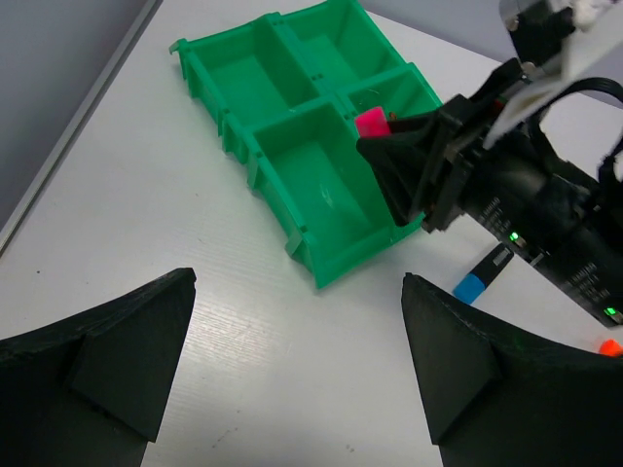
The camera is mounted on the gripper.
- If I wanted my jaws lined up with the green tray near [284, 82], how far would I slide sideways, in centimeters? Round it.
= left 3
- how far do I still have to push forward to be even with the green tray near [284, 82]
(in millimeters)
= 380
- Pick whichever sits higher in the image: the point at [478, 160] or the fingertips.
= the point at [478, 160]
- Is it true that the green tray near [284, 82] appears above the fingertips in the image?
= yes
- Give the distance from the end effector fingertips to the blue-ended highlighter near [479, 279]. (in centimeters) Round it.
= 38
